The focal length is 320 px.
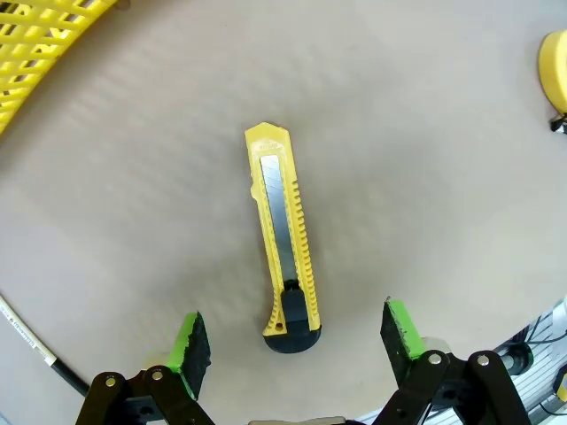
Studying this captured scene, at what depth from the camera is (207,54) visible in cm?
15.4

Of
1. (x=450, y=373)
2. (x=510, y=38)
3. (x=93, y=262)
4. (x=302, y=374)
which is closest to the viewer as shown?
(x=450, y=373)

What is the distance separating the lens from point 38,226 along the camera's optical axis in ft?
0.618

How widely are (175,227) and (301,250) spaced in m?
0.076

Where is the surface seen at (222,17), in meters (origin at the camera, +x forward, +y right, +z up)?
(0.147, -0.032, 0.106)

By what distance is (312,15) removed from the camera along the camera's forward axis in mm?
146

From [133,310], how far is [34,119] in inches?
5.99

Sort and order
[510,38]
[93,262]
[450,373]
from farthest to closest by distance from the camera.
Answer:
[93,262] > [510,38] > [450,373]

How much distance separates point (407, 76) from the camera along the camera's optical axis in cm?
15.5

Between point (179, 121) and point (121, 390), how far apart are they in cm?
13.6

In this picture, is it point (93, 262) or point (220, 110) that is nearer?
point (220, 110)

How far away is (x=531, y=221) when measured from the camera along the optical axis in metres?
0.178

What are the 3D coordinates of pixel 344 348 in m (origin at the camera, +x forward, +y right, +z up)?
(0.211, 0.044, -0.095)

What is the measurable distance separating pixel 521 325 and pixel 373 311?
14.7 cm

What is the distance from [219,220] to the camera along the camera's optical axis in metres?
0.183

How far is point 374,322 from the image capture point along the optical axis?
0.667 feet

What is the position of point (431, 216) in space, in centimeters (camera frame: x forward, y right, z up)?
(17.9, 9.0, -0.1)

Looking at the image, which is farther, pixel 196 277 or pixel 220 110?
pixel 196 277

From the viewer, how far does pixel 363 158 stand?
0.170 m

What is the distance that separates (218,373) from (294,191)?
15.3cm

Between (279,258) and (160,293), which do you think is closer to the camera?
(279,258)

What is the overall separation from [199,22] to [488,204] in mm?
204

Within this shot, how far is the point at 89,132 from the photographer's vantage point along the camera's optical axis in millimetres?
168
